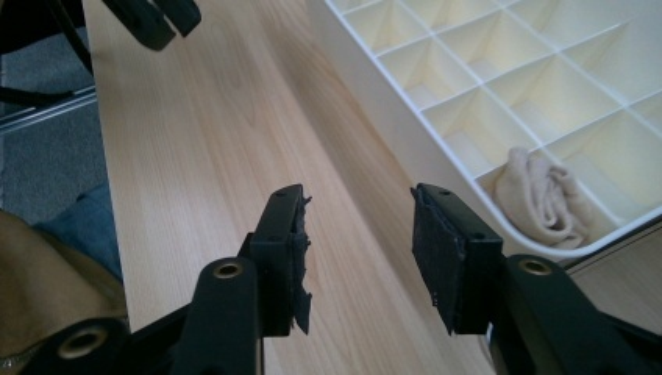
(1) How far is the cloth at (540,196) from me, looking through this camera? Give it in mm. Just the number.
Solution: 173
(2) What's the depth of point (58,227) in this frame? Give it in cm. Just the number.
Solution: 35.0
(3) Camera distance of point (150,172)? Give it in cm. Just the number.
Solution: 27.3
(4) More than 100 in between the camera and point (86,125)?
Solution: No
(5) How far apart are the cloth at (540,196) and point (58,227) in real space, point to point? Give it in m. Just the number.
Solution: 0.431
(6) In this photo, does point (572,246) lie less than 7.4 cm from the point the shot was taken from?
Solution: No
